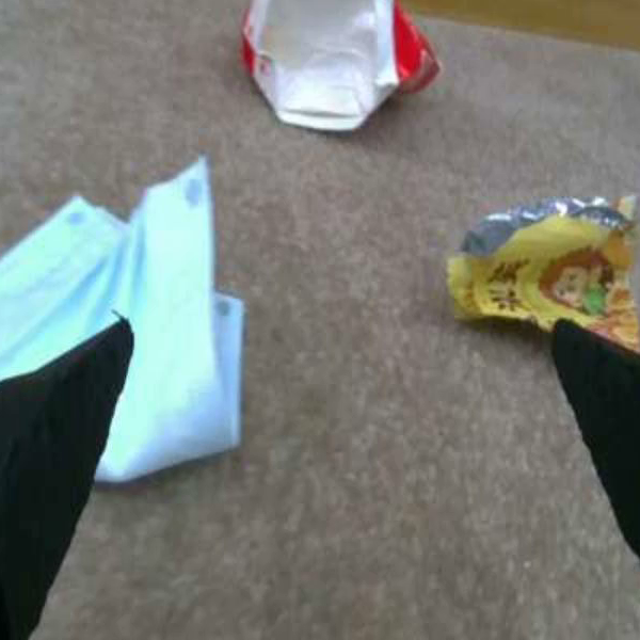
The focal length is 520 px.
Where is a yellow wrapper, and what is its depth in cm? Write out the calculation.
Location: (552, 271)
Endpoints: (447, 278), (630, 273)
Apparent span = √((630 - 447)² + (278 - 273)²) = 183 px
Actual span ≈ 9.3 cm
Depth = focal length × actual span / apparent span = 520 × 9.3 / 183 = 26.4 cm
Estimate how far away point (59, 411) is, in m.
0.094
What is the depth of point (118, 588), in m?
0.190
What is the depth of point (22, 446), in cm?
8.2
